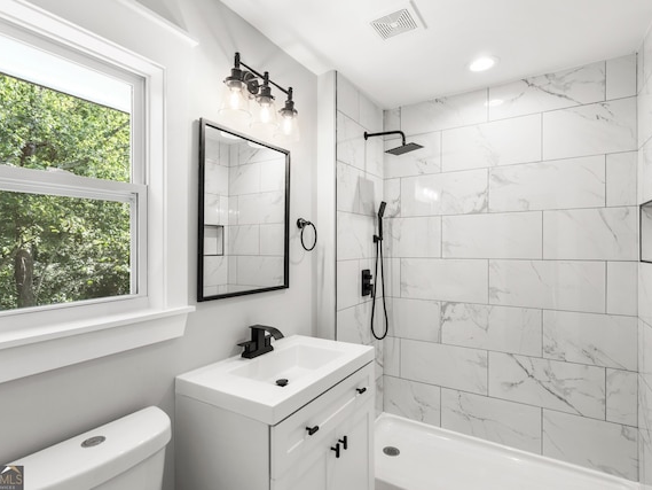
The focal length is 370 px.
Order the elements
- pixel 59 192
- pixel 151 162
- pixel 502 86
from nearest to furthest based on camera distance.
pixel 59 192, pixel 151 162, pixel 502 86

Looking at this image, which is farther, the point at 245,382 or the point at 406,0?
the point at 406,0

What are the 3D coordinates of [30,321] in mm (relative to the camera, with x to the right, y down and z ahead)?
(-905, 235, 1109)

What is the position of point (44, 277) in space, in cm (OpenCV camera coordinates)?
(-90, 10, 116)

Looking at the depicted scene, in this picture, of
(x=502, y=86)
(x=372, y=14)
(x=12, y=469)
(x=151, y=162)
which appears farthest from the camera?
(x=502, y=86)

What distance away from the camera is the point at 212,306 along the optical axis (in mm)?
1595

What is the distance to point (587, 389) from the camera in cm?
220

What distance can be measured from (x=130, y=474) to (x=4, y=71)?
125 cm

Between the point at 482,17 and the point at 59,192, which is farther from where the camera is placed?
the point at 482,17

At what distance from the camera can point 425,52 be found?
2.05 metres

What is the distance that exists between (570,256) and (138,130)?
2.38 m

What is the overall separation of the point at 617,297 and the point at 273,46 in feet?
7.71

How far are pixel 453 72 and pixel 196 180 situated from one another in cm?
171

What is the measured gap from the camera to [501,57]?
2.12 meters

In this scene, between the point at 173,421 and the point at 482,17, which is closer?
the point at 173,421

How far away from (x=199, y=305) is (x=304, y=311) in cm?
76

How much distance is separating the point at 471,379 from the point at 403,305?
25.7 inches

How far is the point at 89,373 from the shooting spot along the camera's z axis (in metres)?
1.18

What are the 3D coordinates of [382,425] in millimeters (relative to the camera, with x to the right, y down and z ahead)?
(410, 1319, 2715)

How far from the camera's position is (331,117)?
88.1 inches

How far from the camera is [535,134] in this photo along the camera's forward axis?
2.32 meters

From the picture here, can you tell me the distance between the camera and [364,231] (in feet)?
8.58

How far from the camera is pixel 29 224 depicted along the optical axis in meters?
1.12
